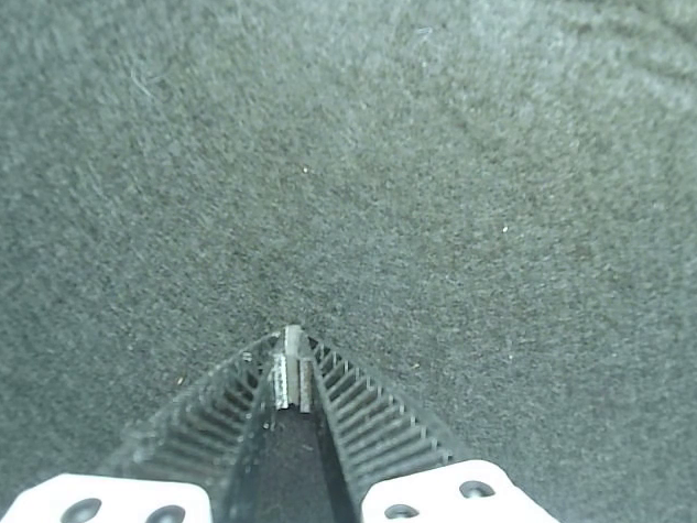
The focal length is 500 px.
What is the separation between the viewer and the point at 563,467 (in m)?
0.150

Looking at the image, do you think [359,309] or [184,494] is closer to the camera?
[184,494]

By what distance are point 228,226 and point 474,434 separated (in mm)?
94

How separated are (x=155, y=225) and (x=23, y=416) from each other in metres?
0.070

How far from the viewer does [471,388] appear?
14.9 centimetres

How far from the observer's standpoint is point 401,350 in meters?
0.147

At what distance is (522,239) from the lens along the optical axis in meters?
0.146

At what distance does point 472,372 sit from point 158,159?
0.110 meters

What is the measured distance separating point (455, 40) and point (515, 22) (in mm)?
18

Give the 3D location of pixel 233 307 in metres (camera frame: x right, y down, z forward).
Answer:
(-0.033, 0.014, 0.146)

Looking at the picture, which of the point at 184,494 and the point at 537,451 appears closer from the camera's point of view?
the point at 184,494

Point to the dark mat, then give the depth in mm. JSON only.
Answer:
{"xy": [437, 163], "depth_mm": 144}

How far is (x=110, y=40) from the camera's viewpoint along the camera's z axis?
0.462 feet

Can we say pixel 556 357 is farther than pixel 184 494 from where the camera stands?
Yes

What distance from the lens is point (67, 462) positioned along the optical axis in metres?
0.149

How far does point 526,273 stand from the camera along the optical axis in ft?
0.482

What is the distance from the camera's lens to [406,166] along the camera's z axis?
0.473 feet

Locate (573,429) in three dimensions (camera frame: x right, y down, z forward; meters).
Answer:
(0.066, 0.049, 0.149)
